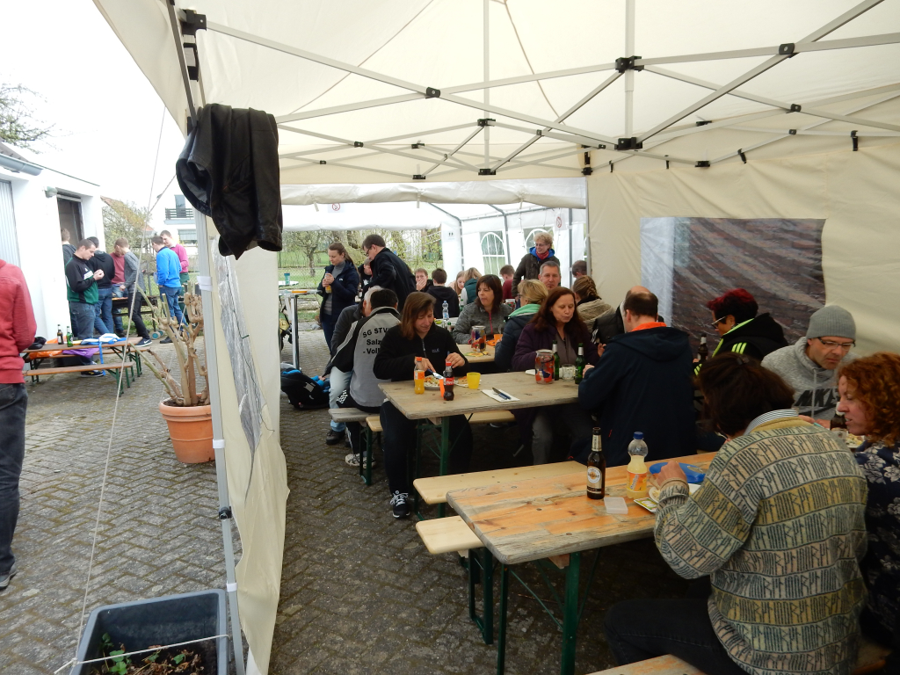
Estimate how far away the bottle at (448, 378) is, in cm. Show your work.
Edges: (448, 355), (448, 400)
Actual size ≈ 25.3 cm
Size in the image = 400 − 355 = 45 px
Focal length ≈ 650 px
Depth = focal length × actual size / size in the image = 650 × 25.3 / 45 = 365.4 cm
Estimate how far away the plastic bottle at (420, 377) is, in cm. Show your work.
Edges: (419, 356), (419, 393)
Actual size ≈ 21.7 cm
Size in the image = 393 − 356 = 37 px
Depth = focal length × actual size / size in the image = 650 × 21.7 / 37 = 381.2 cm
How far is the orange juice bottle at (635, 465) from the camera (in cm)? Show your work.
Edges: (638, 431), (636, 498)
Actual size ≈ 24.6 cm
Size in the image = √((638 − 636)² + (498 − 431)²) = 67 px
Depth = focal length × actual size / size in the image = 650 × 24.6 / 67 = 238.7 cm
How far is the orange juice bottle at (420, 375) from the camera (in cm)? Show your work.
Edges: (419, 356), (419, 393)
Actual size ≈ 21.7 cm
Size in the image = 393 − 356 = 37 px
Depth = focal length × actual size / size in the image = 650 × 21.7 / 37 = 381.2 cm
